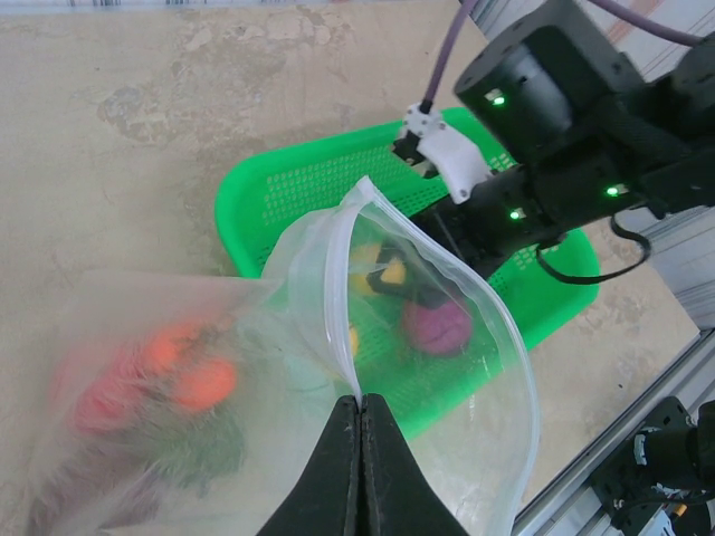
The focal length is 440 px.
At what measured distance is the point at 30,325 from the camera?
0.35 m

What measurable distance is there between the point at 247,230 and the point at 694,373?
645 mm

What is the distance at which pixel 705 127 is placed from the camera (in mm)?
201

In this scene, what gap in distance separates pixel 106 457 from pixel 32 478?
0.157 ft

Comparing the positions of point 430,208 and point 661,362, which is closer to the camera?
point 430,208

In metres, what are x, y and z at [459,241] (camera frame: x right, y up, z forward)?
(0.076, 0.017, 0.309)

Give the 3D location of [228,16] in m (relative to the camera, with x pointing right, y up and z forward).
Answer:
(-0.166, 0.333, 0.576)

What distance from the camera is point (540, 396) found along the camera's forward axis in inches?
19.79

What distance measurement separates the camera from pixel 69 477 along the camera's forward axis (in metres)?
0.30

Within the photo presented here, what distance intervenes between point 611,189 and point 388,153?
276mm

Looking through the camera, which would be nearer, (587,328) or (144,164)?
(144,164)

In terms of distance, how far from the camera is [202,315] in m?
0.37

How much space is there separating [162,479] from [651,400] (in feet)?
1.91

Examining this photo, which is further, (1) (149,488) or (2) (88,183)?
(2) (88,183)

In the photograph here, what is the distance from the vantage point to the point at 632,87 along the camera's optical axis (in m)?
0.22

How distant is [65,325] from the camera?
0.36 meters

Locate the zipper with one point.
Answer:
(332,303)

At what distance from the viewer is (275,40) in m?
0.59
